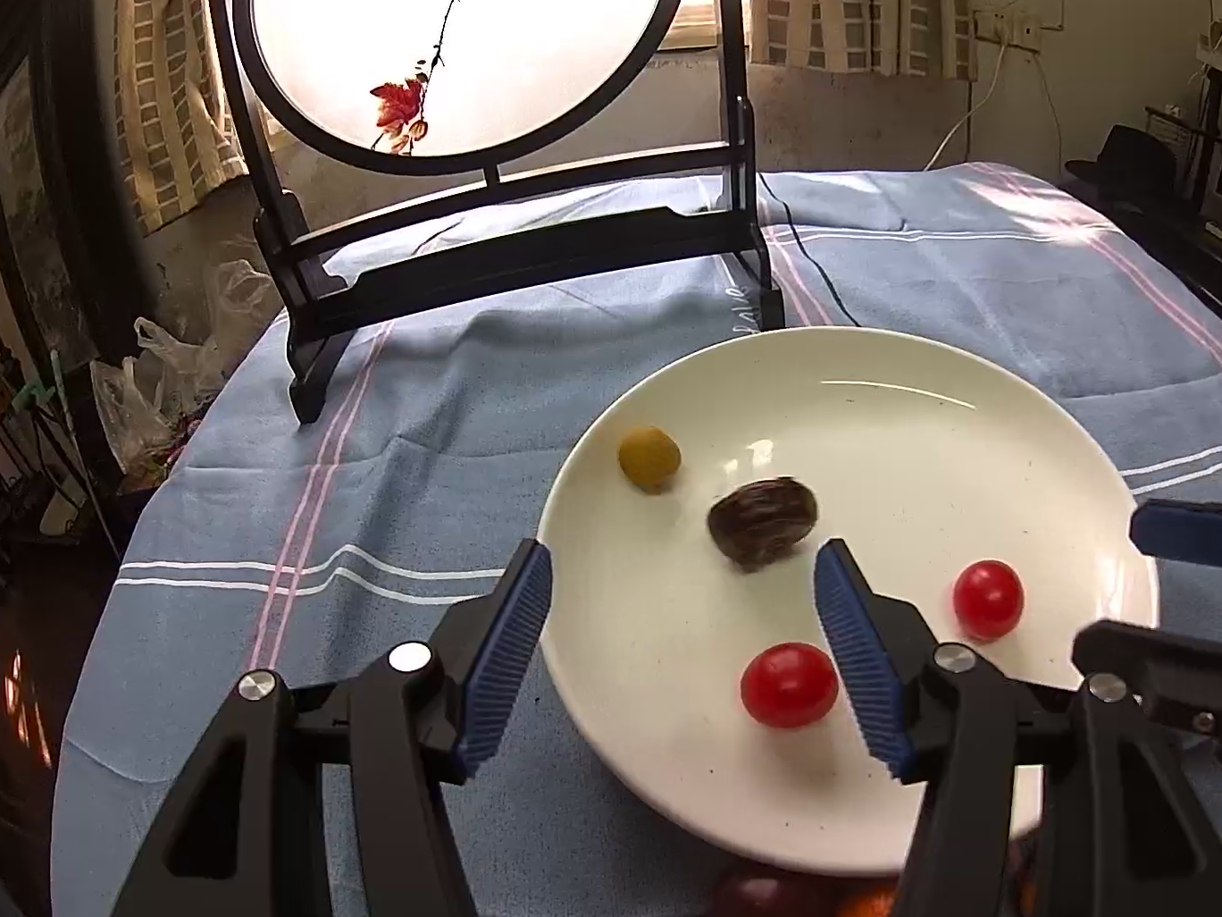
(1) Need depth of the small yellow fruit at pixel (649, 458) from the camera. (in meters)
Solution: 0.238 m
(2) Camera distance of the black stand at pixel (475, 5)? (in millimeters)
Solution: 253 mm
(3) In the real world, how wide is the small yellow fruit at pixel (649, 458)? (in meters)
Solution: 0.028 m
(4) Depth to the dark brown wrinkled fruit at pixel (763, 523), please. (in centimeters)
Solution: 19.8 cm
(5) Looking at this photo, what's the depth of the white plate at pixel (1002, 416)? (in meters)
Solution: 0.248 m
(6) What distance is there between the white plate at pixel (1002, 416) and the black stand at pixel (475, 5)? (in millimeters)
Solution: 387 mm
